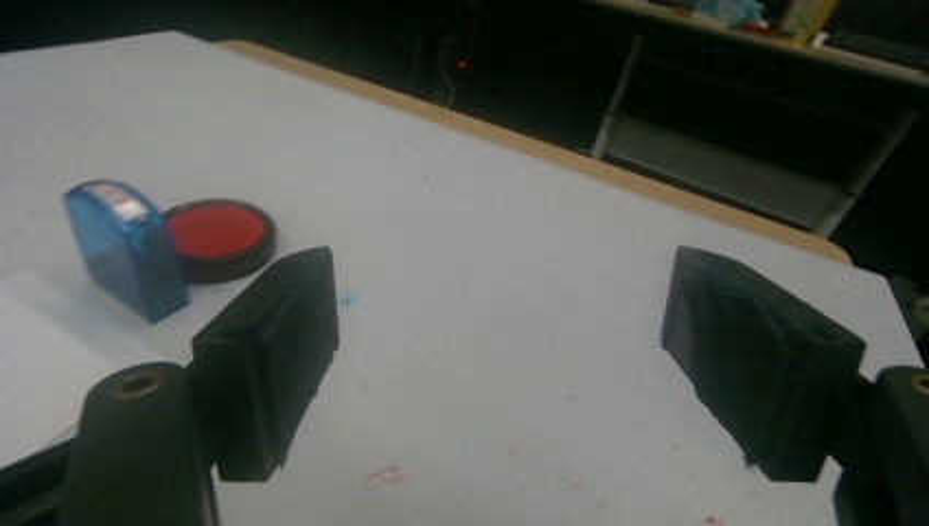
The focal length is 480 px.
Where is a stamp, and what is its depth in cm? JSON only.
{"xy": [123, 253], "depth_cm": 21.0}
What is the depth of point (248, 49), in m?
0.619
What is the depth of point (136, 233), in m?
0.205
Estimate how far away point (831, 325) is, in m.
0.070
